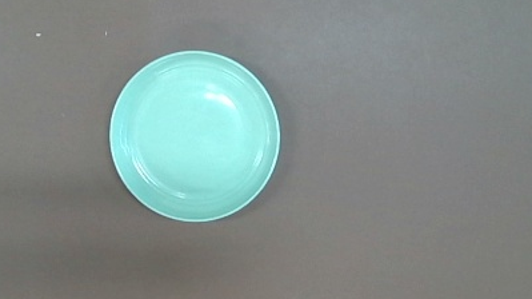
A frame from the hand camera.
width of the green plate at column 196, row 135 = 199 mm.
